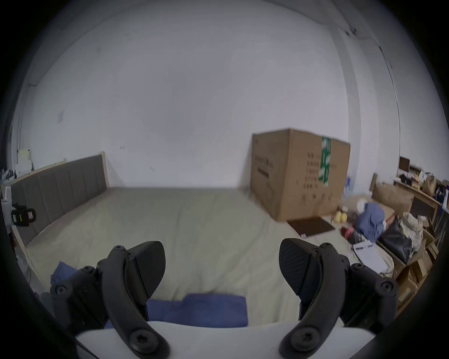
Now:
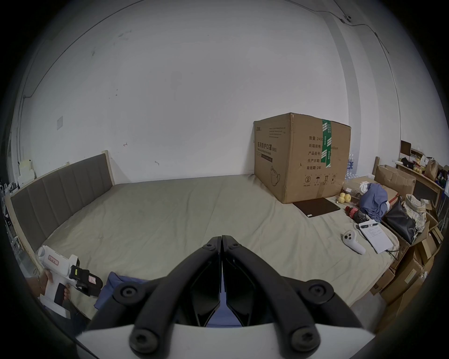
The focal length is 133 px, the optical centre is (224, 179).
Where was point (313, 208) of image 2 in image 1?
[307, 228]
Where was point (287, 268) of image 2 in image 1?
[276, 293]
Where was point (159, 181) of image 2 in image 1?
[153, 188]
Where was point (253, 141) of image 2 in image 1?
[251, 154]
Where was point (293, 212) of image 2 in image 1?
[287, 232]
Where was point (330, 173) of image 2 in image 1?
[327, 192]
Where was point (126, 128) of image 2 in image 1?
[124, 131]
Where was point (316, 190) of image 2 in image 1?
[312, 208]
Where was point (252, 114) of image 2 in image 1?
[251, 126]
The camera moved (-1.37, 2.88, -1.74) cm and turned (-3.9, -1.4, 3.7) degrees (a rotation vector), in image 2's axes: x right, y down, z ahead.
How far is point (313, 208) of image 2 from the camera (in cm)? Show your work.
Same point in image 1: (307, 228)
Lens distortion: too large to triangulate
Depth by eye ≈ 62.4 cm
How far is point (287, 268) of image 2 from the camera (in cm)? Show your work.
Same point in image 1: (276, 293)
Lens distortion: too large to triangulate
Depth by eye ≈ 32.6 cm
